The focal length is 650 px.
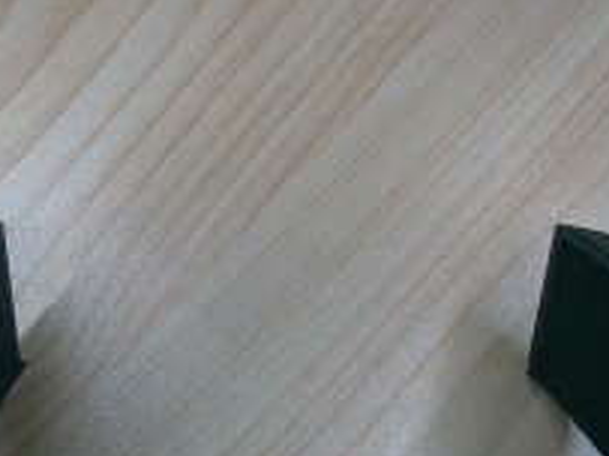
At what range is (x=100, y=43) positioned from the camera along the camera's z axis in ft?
0.419

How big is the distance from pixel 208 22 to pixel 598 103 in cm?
7.8

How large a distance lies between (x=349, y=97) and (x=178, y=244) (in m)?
0.045

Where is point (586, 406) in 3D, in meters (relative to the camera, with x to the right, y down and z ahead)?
(0.035, 0.023, 0.086)

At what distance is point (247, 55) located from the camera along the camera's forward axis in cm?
13.0

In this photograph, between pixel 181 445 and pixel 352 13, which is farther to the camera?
pixel 352 13

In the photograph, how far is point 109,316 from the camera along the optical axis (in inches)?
4.02

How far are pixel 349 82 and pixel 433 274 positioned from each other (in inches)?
1.65

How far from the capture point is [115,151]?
0.116 metres

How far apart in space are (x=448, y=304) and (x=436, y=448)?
0.077 ft

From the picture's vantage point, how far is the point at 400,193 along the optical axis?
0.390 ft

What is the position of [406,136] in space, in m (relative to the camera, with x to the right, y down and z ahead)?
(0.018, -0.017, 0.125)

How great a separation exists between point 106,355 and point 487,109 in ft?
0.275

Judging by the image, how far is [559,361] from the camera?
3.67 inches

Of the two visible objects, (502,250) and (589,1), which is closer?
(502,250)

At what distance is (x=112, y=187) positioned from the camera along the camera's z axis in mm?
113

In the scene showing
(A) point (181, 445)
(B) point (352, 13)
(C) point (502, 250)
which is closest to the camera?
(A) point (181, 445)

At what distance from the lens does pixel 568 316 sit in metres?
0.088

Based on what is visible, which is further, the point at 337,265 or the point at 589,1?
the point at 589,1

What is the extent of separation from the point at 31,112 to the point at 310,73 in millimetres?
54

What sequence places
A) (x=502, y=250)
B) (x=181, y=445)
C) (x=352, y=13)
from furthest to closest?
1. (x=352, y=13)
2. (x=502, y=250)
3. (x=181, y=445)

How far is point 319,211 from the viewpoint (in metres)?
0.115

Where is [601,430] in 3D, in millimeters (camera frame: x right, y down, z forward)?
(36, 25, 83)
